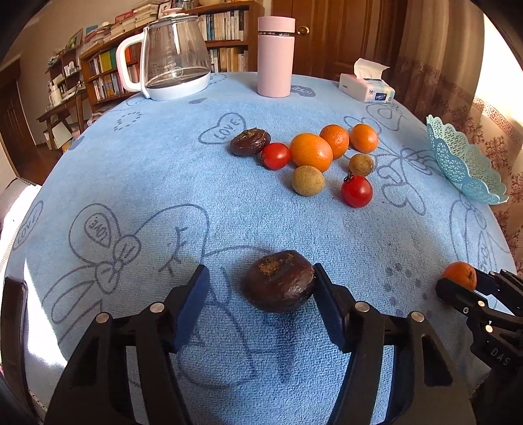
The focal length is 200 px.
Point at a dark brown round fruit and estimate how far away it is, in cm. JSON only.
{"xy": [278, 286], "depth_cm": 9.6}
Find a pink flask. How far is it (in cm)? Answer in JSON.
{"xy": [275, 56], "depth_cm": 26.3}
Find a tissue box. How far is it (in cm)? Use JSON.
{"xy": [366, 87], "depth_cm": 32.9}
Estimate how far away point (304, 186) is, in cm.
16.1
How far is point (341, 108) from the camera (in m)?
0.311
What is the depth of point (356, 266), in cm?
13.2
